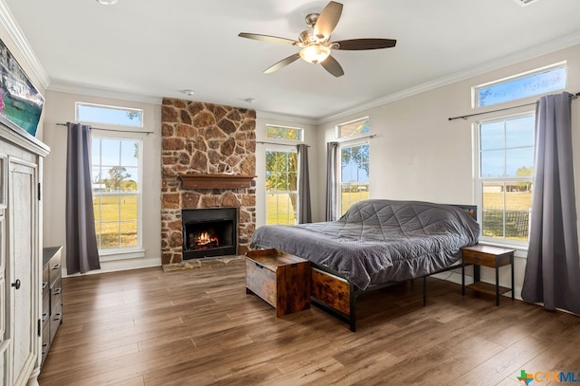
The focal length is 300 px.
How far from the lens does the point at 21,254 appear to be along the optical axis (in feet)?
4.83

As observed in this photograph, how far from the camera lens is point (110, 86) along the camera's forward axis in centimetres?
460

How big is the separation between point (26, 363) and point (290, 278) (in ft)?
6.72

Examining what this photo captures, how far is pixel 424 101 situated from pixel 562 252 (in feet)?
8.61

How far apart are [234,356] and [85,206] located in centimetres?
358

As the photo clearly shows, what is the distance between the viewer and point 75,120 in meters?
4.63

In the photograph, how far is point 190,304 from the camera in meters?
3.39

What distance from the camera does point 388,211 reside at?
4.49 m

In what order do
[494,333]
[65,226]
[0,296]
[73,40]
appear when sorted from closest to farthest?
[0,296], [494,333], [73,40], [65,226]

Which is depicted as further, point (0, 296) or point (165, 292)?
point (165, 292)

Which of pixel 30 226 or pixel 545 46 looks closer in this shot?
pixel 30 226

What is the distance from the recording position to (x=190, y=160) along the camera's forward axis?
211 inches

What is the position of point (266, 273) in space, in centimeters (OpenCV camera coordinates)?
(-25, 87, 323)

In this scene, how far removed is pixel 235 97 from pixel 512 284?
4702 millimetres

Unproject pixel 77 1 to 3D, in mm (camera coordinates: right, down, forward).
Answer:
(-1745, -1570, 2512)

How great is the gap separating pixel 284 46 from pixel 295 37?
0.82 feet

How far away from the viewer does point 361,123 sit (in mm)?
5775

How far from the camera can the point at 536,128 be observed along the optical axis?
3225 millimetres

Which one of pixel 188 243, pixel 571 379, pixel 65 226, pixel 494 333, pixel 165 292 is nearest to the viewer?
pixel 571 379

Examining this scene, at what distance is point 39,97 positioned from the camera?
3.23 meters

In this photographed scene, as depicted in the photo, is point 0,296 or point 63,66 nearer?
point 0,296

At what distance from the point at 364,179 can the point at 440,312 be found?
300 cm

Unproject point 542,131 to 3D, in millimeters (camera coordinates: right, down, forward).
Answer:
(2692, -655, 3169)
